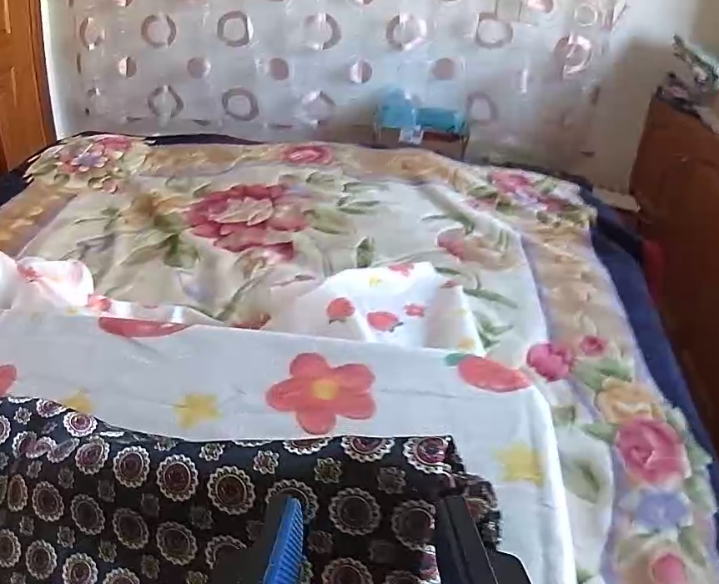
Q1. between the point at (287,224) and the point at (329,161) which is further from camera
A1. the point at (329,161)

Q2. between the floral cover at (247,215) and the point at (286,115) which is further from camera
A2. the point at (286,115)

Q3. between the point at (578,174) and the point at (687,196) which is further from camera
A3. the point at (578,174)

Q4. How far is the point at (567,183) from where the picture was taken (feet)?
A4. 4.5 feet

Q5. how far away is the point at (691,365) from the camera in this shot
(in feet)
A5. 4.3 feet

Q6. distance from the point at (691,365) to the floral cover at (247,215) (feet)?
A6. 4.2 feet

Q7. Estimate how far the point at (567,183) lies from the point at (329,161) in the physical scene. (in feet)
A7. 2.2 feet

